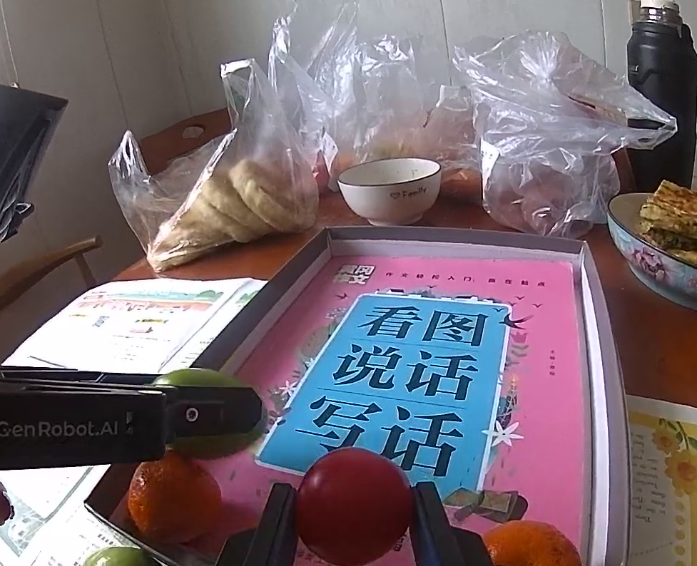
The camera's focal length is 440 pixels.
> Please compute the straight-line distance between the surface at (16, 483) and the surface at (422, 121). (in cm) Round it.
54 centimetres
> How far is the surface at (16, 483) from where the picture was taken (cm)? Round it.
22 centimetres
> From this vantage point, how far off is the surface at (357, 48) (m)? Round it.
0.46 metres
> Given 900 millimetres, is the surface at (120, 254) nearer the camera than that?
no
